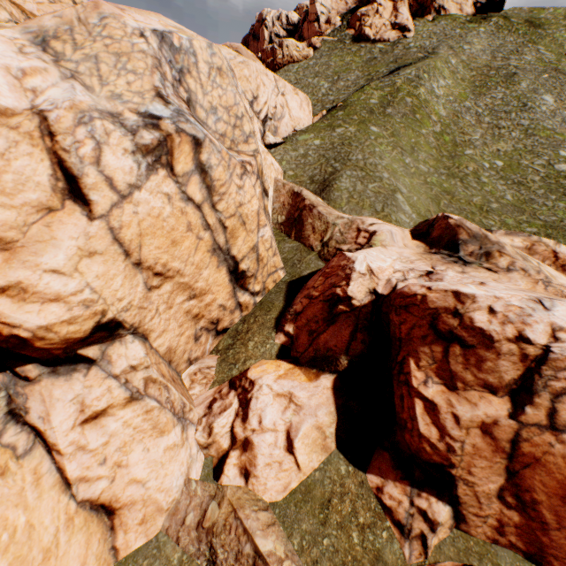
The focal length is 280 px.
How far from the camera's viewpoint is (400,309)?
12656 millimetres

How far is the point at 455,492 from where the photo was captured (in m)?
10.2

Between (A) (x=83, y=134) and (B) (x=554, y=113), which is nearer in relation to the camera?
(A) (x=83, y=134)

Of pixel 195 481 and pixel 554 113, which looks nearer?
pixel 195 481

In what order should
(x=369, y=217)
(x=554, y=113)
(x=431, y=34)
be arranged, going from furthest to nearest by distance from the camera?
(x=431, y=34)
(x=554, y=113)
(x=369, y=217)

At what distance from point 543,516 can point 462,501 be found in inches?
90.4

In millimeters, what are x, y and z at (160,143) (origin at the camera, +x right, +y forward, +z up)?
(-4656, 10758, 5295)

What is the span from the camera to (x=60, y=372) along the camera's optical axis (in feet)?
33.3

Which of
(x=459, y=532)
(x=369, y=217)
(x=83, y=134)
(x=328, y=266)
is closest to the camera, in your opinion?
(x=83, y=134)

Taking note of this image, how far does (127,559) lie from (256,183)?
708 inches

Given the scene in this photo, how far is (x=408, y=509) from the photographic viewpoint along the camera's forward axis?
10.5 meters

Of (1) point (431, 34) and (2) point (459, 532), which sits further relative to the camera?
(1) point (431, 34)

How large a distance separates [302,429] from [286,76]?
66111 millimetres

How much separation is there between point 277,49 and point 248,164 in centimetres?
7056

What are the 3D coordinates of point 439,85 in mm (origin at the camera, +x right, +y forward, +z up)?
(22804, 41344, 28876)

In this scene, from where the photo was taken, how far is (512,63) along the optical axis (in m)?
47.9

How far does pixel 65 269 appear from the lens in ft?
29.5

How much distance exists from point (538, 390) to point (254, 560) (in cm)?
1135

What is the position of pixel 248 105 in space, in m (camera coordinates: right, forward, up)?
(-2.09, 16.91, 10.59)

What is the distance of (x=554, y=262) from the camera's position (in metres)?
19.4

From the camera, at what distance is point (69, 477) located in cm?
1008

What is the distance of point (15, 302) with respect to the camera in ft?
27.2

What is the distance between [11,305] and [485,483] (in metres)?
16.3
